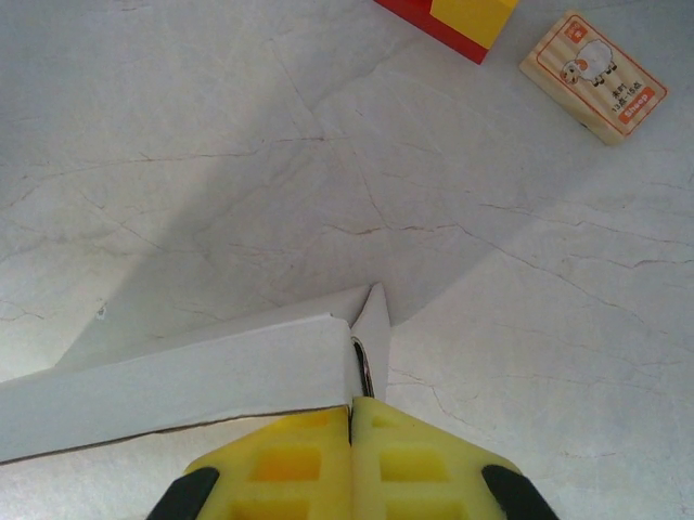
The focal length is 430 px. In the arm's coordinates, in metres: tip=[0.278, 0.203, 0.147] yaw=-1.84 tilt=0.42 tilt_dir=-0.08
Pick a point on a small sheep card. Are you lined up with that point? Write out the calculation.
Small sheep card: pixel (575, 64)
Spot straight below the gripper: (369, 315)
Offset right in the picture ≈ 0.097 m
Offset up in the picture ≈ 0.119 m
Picture right, in the arm's axes = (cos(yaw), sin(yaw)) = (cos(-1.84), sin(-1.84)) = (-0.266, -0.964)
Picture up, in the arm's axes = (-sin(yaw), cos(yaw)) = (0.964, -0.266)
Move = offset right · picture right + offset up · picture up = 0.097 · (-0.266, -0.964) + 0.119 · (0.964, -0.266) = (0.089, -0.125) m
New position = tip + move = (0.278, 0.203) + (0.089, -0.125) = (0.367, 0.078) m
Length of the move = √(0.089² + (-0.125)²) = 0.153 m
Lined up (within 0.02 m)? 0.153 ≥ 0.02, so no
